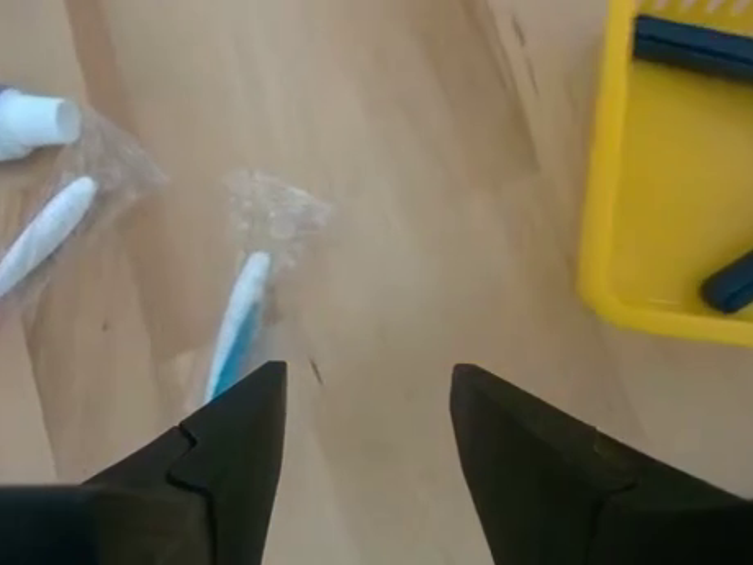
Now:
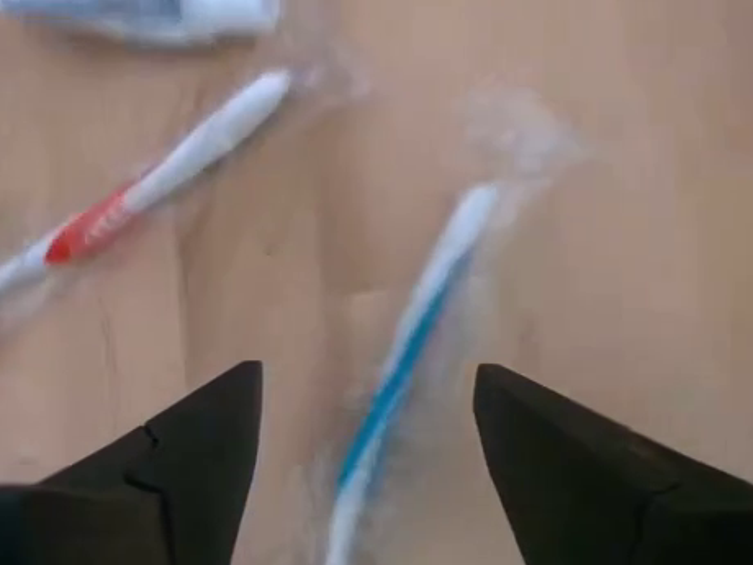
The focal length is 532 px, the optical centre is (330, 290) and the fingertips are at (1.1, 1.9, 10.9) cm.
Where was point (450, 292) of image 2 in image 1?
[246, 342]
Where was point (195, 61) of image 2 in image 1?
[14, 170]
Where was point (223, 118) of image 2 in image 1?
[46, 219]
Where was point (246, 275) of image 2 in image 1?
[88, 352]
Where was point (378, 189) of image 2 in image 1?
[181, 264]
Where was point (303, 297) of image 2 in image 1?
[137, 363]
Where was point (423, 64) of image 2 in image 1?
[202, 156]
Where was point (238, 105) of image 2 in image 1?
[54, 209]
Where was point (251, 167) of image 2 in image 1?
[77, 257]
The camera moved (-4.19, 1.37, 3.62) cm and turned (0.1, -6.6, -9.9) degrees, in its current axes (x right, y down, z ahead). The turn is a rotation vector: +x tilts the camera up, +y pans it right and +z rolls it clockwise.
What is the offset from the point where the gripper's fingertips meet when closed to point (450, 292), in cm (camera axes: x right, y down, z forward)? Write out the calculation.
In image 1: (246, 342)
Lens distortion: small
With the camera's turn undone = (246, 342) rotated by (-0.1, 6.6, 9.9) degrees = (300, 333)
Shift in x = 300 - 450 = -150 px
Pixels from centre = 300 - 330 = -30 px
Depth = (focal length * move right - pixels from centre * move ahead) / shift = (532 * (-4.19) - (-30) * 3.62) / (-150) = (-2229.08 - (-108.6)) / (-150) = -2120.48 / (-150) = 14.1 cm
Right of the camera = (x - centre x) * depth / focal length = (450 - 330) * 14.1 / 532 = 3.2 cm
Down from the camera = (y - centre y) * depth / focal length = (292 - 290) * 14.1 / 532 = 0.1 cm
From the fingertips = (right, down, depth) - fingertips = (3.2, 0.1, 14.1) - (1.1, 1.9, 10.9) = (2.1, -1.8, 3.2) cm
If I closed now, would that point be between the fingertips? no
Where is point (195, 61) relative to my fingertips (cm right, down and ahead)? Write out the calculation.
In image 1: (14, 170)
Lens distortion: small
With the camera's turn undone = (14, 170) rotated by (-0.1, 6.6, 9.9) degrees = (115, 133)
Shift in x = 115 - 195 = -80 px
Pixels from centre = 115 - 330 = -215 px
Depth = (focal length * move right - pixels from centre * move ahead) / shift = (532 * (-4.19) - (-215) * 3.62) / (-80) = (-2229.08 - (-778.3)) / (-80) = -1450.78 / (-80) = 18.1 cm
Right of the camera = (x - centre x) * depth / focal length = (195 - 330) * 18.1 / 532 = -4.6 cm
Down from the camera = (y - centre y) * depth / focal length = (61 - 290) * 18.1 / 532 = -7.8 cm
From the fingertips = (right, down, depth) - fingertips = (-4.6, -7.8, 18.1) - (1.1, 1.9, 10.9) = (-5.7, -9.7, 7.2) cm
If I closed now, would that point be between the fingertips? no
